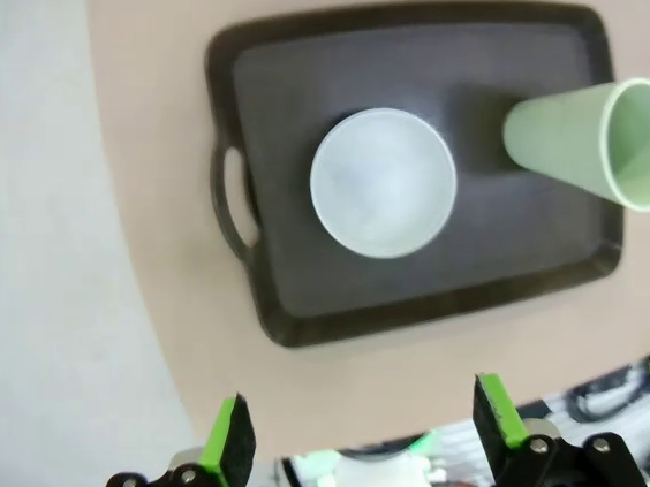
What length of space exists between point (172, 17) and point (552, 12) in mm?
369

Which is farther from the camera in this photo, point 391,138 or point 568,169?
point 391,138

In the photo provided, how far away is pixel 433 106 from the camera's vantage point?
14.49 inches

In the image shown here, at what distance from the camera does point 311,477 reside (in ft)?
1.938

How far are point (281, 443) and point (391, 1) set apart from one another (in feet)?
1.588

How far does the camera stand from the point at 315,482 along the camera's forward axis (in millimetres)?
591

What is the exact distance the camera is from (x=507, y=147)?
376 mm

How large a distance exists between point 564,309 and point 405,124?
319mm

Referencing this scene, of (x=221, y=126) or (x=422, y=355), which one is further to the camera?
(x=422, y=355)

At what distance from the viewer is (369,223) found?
0.365 m

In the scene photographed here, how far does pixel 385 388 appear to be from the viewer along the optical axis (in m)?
0.449

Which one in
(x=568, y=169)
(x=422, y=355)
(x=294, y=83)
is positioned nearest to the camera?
(x=568, y=169)

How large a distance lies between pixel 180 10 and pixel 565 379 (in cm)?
63.4

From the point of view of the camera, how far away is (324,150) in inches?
13.75

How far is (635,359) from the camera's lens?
19.35 inches

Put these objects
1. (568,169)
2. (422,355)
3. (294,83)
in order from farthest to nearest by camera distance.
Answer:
1. (422,355)
2. (294,83)
3. (568,169)

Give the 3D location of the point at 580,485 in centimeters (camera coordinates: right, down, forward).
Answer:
(6.2, 5.9, 7.6)

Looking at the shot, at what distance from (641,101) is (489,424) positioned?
25.6 cm

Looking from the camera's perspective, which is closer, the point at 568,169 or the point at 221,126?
the point at 568,169

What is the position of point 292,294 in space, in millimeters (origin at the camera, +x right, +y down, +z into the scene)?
(-31, 49, 398)

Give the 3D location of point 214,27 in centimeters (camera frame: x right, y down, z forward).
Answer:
(-9.8, -19.1, 32.7)

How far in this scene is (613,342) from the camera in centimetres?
48.6

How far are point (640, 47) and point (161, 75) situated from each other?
0.570 m
